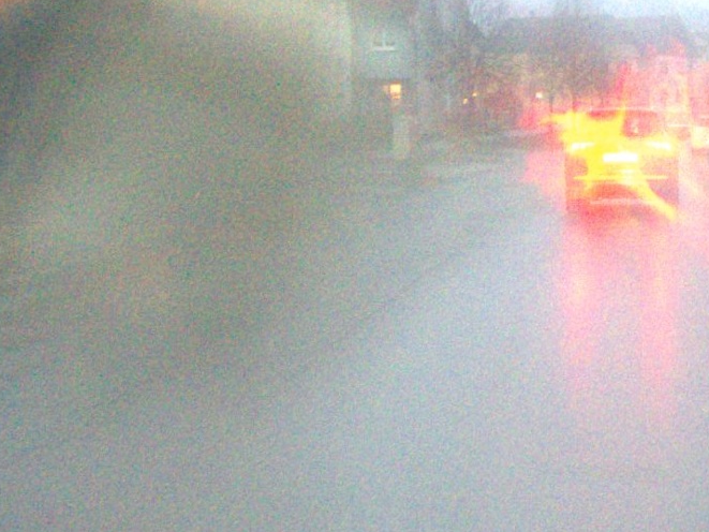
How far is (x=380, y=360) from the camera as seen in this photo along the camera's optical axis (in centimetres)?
1073

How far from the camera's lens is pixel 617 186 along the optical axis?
1031 inches

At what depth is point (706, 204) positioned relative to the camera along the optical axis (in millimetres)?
26238

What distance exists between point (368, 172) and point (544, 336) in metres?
32.8

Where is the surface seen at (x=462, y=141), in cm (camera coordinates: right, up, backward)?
(369, 407, -5915)

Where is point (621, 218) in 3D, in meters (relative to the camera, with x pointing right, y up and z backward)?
(4.05, 0.67, -26.18)

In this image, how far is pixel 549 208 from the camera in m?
26.4

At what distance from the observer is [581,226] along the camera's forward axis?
1035 inches

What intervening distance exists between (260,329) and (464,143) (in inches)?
1841

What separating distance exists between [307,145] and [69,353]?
48.3 meters

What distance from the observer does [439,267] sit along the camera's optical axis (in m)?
17.6

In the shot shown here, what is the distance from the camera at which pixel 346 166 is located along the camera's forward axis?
44344 mm

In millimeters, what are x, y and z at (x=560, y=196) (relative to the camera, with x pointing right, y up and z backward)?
(3147, 996, -26415)

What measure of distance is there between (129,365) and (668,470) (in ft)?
13.4

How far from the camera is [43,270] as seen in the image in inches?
702

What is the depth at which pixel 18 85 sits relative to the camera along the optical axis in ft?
159

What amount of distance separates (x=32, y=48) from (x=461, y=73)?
27705mm
